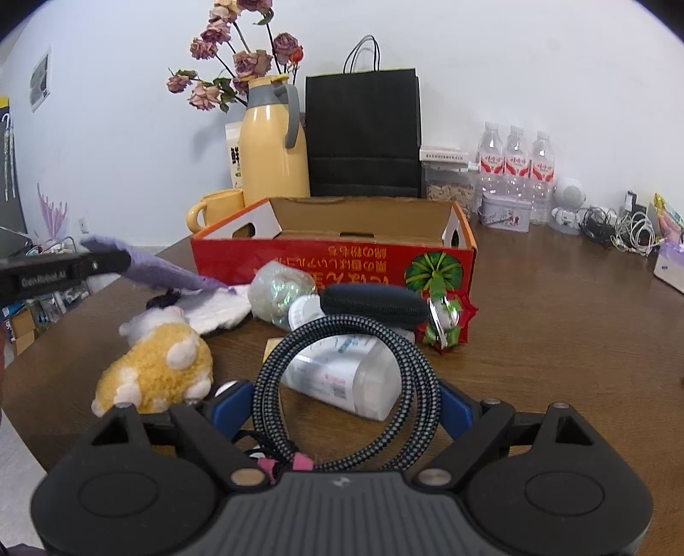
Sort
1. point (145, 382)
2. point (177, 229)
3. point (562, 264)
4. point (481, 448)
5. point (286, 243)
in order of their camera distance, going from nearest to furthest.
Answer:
point (481, 448), point (145, 382), point (286, 243), point (562, 264), point (177, 229)

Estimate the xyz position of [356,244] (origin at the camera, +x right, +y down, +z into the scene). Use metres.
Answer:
(0.014, -0.063, 0.309)

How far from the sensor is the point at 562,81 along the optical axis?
460 millimetres

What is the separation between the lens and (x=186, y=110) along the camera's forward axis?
0.78 m

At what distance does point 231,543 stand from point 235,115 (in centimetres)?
97.5

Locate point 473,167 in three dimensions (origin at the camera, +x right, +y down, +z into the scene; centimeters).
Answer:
(25.3, -27.4, 53.7)

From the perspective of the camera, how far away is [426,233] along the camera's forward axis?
1.665ft

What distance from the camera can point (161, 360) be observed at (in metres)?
0.19

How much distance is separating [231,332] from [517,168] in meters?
0.66

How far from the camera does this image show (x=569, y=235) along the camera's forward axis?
0.57m

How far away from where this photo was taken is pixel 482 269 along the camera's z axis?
1.362 feet

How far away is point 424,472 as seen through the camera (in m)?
0.06

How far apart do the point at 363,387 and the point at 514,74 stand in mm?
766

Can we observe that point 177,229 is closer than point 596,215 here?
No

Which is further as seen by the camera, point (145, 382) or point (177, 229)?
point (177, 229)

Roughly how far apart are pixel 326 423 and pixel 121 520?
177 millimetres

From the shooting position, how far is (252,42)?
619 millimetres

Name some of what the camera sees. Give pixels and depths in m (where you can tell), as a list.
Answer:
- open red cardboard box (334, 265): 0.326 m
- clear plastic bottle (342, 377)
- dark blue oblong fabric case (374, 306): 0.196 m
- yellow mug (218, 210): 0.592 m
- tall yellow thermos jug (274, 150): 0.532 m
- brown wooden table (556, 325): 0.290 m
